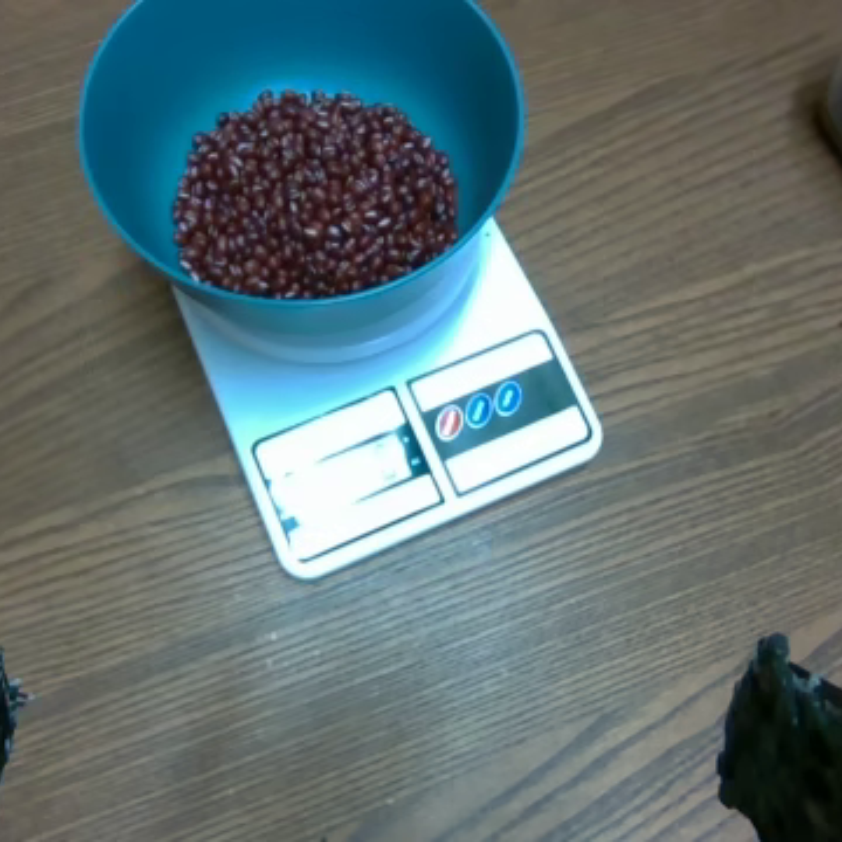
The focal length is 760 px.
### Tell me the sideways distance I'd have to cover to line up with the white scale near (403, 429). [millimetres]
right by 10

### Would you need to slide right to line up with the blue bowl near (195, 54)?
no

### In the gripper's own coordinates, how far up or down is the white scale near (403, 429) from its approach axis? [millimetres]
down by 75

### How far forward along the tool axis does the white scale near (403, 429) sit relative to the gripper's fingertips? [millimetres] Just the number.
224

